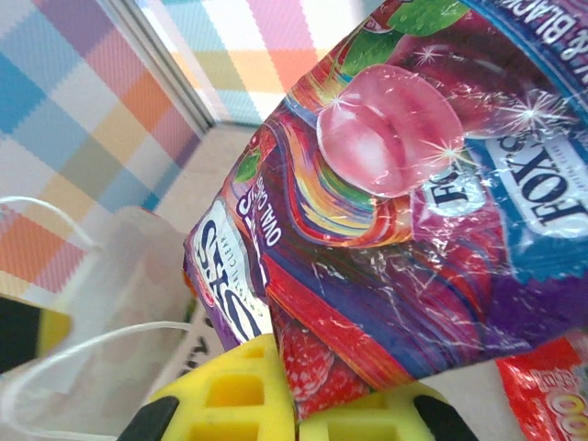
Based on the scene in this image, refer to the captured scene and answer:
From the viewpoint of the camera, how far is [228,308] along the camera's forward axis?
12.1 cm

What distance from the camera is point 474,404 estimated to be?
37.8 centimetres

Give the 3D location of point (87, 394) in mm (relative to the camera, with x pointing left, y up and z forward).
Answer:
(186, -160, 330)

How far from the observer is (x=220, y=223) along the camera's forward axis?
0.128 m

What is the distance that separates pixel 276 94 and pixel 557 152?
638 millimetres

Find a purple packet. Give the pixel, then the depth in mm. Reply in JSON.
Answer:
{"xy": [412, 230], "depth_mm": 69}

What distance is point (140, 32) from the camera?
65.1 cm

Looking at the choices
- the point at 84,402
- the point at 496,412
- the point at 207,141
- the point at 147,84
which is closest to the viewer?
the point at 84,402

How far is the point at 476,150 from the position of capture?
0.071 metres

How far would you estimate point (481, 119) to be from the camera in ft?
0.240

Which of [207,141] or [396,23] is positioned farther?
[207,141]

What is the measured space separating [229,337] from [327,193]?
0.218 feet

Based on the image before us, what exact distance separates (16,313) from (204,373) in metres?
0.263

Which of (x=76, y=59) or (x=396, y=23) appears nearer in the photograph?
(x=396, y=23)

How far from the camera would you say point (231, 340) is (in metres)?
0.120

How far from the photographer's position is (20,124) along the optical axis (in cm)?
54.7

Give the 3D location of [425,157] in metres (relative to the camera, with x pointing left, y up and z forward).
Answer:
(-0.028, 0.013, 0.075)

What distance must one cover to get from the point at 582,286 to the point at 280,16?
1.814ft
